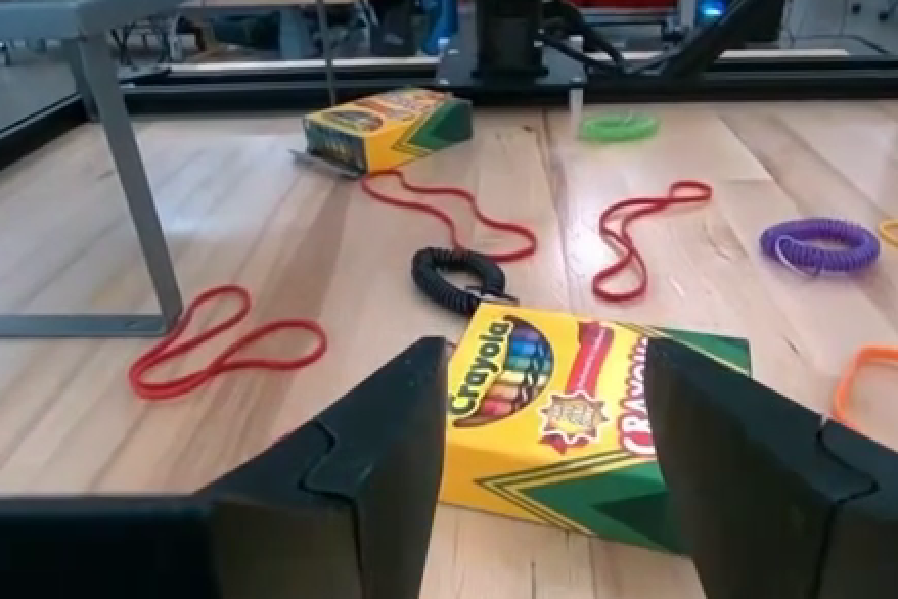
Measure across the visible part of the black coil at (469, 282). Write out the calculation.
Physical span: about 4.2 cm
Endpoints: (414, 278), (504, 286)
Apparent span = sqrt((504 - 414)^2 + (286 - 278)^2) = 90 px
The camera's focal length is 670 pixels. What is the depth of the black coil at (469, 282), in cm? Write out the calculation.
Depth = focal length * physical span / apparent span = 670 * 4.2 / 90 = 31.3 cm
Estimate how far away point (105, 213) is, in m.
0.395
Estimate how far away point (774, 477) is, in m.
0.067
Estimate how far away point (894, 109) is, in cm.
53.0
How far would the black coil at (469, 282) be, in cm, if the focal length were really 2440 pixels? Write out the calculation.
Depth = focal length * physical span / apparent span = 2440 * 4.2 / 90 = 113.9 cm
